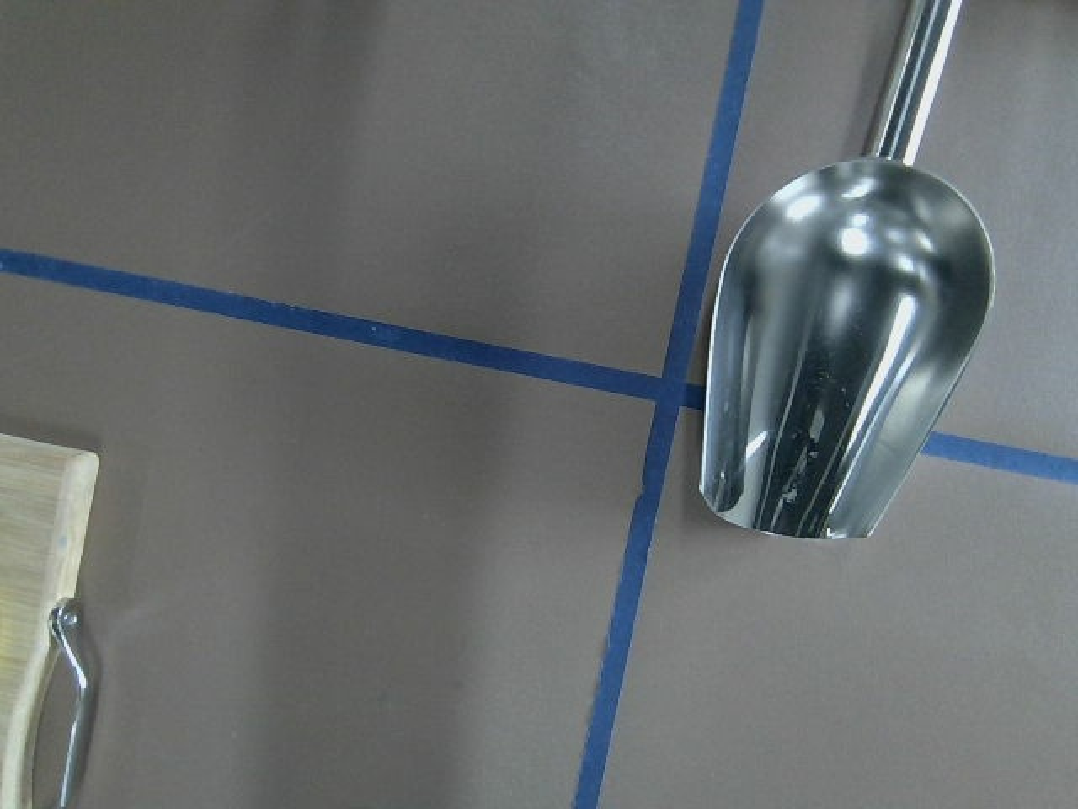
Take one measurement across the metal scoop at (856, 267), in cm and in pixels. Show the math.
Actual span ≈ 9.2 cm
Edge pixels: (751, 215), (979, 328)
Span in the image = √((979 − 751)² + (328 − 215)²) = 254 px
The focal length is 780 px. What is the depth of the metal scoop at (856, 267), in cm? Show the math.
Depth = focal length × actual span ÷ span in the image = 780 × 9.2 ÷ 254 = 28.3 cm
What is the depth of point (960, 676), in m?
0.324
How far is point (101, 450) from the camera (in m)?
0.330
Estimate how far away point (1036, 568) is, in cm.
32.2
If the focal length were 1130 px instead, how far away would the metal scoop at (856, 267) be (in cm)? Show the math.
Depth = focal length × actual span ÷ span in the image = 1130 × 9.2 ÷ 254 = 40.9 cm
